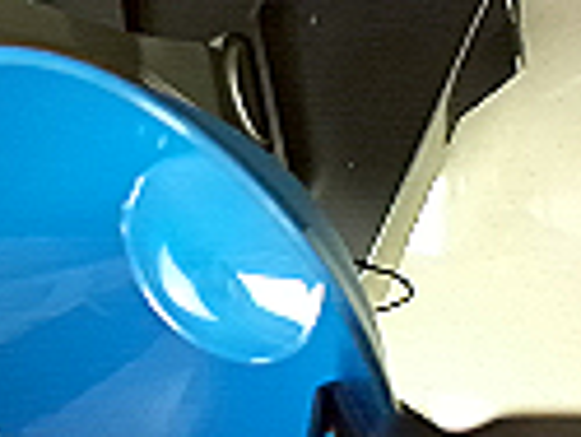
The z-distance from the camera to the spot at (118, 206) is 19 centimetres.
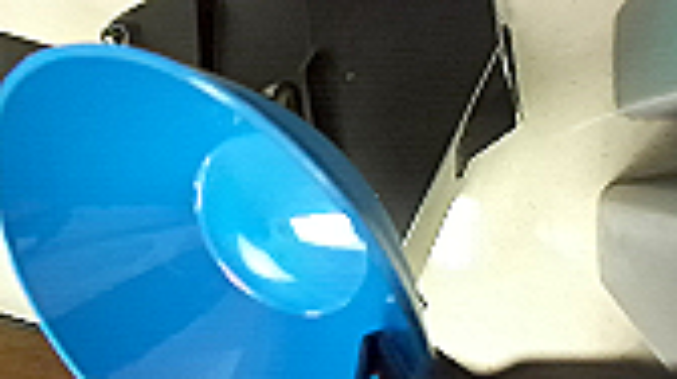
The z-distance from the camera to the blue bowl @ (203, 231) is 19 centimetres.
